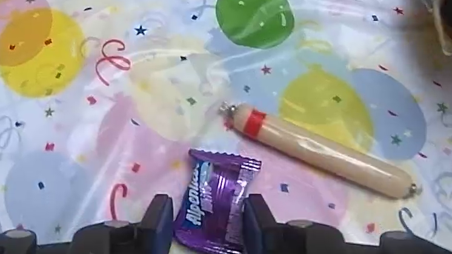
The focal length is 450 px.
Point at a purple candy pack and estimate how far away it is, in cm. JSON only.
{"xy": [208, 220], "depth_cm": 16.6}
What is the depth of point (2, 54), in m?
0.21
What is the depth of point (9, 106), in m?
0.20
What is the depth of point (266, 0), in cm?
22.7
